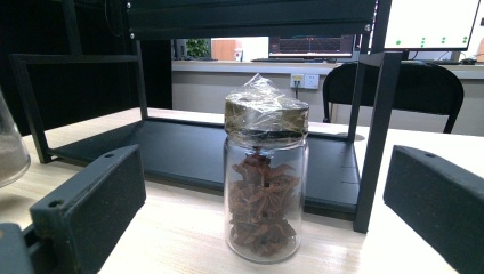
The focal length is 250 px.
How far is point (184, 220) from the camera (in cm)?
26.0
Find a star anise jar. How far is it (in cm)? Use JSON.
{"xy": [264, 188], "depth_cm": 18.3}
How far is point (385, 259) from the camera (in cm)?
21.2
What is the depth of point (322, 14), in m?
0.39
